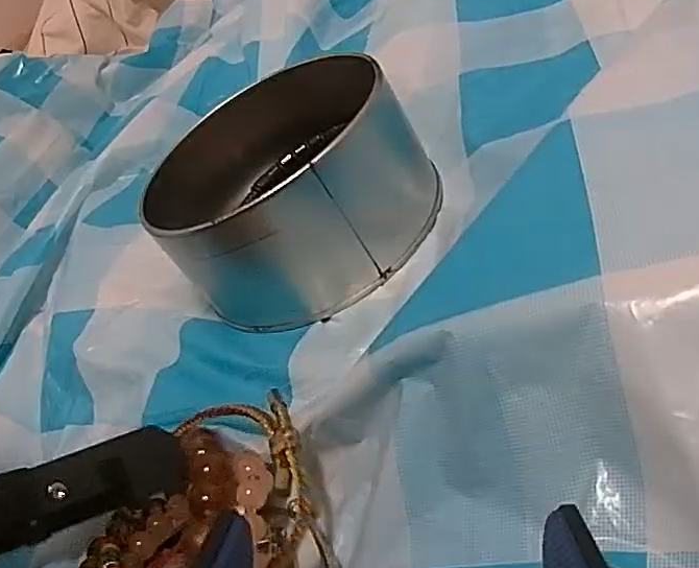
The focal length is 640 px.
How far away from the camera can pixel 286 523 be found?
0.148m

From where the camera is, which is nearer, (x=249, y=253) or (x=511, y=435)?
(x=511, y=435)

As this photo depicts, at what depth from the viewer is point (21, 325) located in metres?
0.332

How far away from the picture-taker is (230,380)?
20.4cm

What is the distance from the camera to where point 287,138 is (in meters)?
0.264

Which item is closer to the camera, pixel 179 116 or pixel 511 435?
pixel 511 435

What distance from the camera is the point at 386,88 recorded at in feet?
0.667

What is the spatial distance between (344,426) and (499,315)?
50 millimetres

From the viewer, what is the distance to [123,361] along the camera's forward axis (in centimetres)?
23.6

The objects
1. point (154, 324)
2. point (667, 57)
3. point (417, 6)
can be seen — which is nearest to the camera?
point (667, 57)

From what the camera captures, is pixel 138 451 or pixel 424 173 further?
pixel 424 173

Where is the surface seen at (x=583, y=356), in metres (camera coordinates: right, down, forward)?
(0.045, 0.014, 0.119)

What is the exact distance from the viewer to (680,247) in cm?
11.6

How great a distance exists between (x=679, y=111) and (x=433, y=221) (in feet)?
0.308

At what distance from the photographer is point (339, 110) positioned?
0.819 ft

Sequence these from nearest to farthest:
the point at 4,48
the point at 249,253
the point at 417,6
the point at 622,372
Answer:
the point at 622,372
the point at 249,253
the point at 417,6
the point at 4,48

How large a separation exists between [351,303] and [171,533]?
0.090 metres

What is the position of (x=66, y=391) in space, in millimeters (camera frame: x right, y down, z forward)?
(-131, 46, 273)

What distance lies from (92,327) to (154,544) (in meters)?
0.127

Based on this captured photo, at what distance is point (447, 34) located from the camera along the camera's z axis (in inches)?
11.44

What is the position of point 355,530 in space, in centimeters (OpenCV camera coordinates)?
(0.1, 5.9, 14.6)

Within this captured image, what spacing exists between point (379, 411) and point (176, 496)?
0.061 metres

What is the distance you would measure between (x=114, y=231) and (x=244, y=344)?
13.1 cm
